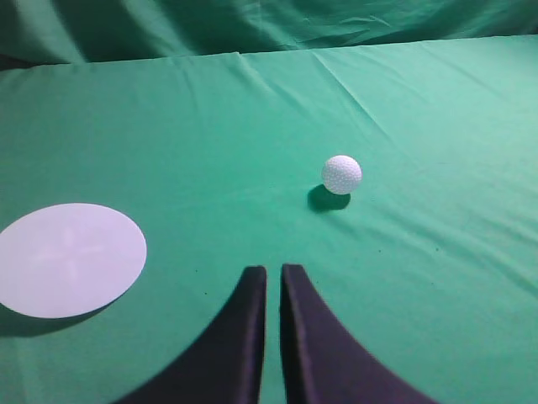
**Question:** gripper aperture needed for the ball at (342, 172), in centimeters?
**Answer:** 3.8

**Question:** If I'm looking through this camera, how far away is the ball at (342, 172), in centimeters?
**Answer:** 39.6

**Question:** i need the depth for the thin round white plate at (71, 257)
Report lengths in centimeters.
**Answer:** 33.8

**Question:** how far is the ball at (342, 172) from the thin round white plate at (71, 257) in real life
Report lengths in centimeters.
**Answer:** 24.8

